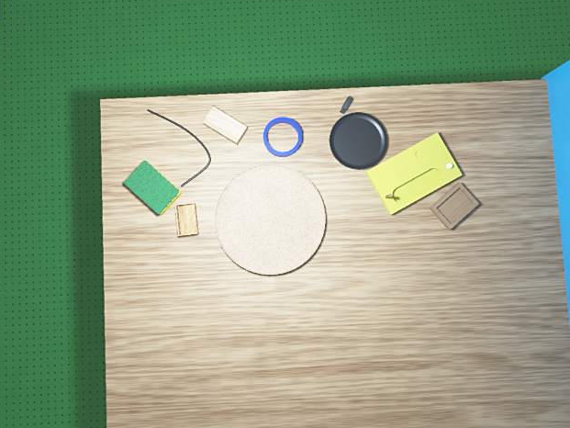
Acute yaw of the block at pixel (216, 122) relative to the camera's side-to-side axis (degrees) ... 32
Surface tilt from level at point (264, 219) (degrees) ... 0
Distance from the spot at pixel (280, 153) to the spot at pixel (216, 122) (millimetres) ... 170
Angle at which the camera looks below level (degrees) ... 86
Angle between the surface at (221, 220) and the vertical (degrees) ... 70
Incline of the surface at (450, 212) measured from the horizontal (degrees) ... 1
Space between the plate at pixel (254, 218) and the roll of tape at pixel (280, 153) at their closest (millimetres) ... 22
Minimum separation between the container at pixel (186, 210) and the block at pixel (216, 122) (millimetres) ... 173
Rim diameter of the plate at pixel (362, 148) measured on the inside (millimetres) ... 137
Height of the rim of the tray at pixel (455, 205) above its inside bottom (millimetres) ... 8
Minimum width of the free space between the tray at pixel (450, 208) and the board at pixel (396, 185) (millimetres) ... 12
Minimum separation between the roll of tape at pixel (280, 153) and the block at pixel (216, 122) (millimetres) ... 41
